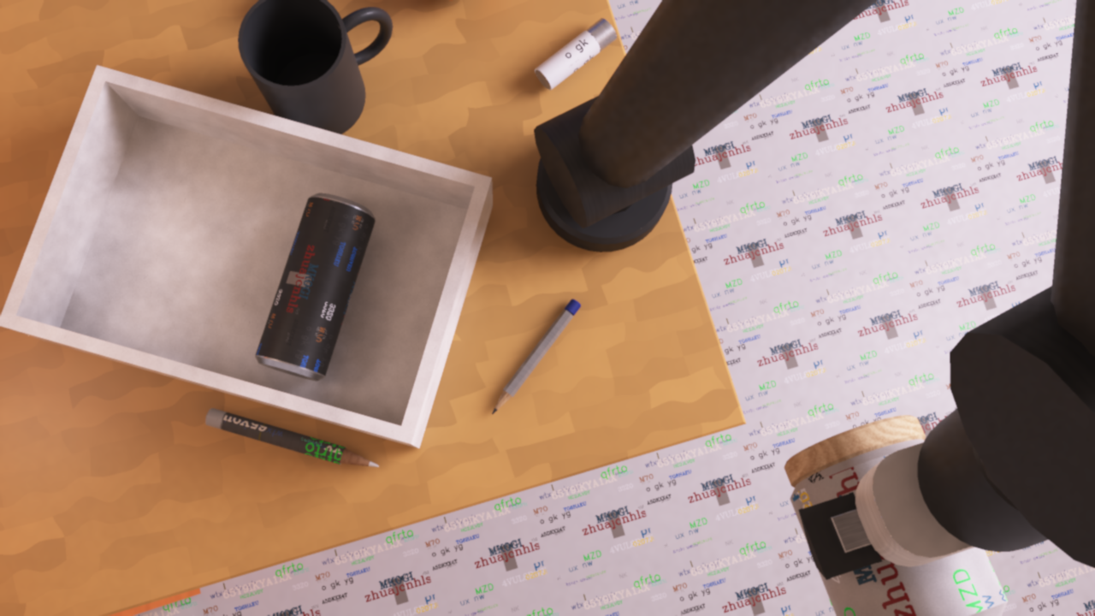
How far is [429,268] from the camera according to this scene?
2.720 feet

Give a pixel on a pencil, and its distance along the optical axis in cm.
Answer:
(538, 352), 81.5 cm

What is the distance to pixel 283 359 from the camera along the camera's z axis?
759mm

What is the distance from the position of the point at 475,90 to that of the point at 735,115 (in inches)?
41.36

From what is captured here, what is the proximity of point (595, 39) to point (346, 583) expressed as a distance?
1.10 metres

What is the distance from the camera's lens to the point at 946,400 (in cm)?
175.4

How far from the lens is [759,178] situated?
180.7 cm

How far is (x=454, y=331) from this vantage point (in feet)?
2.70

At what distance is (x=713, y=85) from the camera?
451mm

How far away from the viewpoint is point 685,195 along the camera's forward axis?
1.80 meters

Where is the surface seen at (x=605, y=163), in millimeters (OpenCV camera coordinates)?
(37, -92, 673)

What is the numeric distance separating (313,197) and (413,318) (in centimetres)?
12.0

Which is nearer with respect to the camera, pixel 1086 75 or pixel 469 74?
pixel 1086 75

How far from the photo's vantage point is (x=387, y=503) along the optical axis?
799mm

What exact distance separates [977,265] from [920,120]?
0.27 m

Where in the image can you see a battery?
(576, 54)

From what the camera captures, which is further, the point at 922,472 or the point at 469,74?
the point at 469,74

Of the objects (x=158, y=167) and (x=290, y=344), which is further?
(x=158, y=167)

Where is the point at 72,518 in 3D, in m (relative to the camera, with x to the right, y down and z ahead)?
(-0.354, 0.157, 0.788)
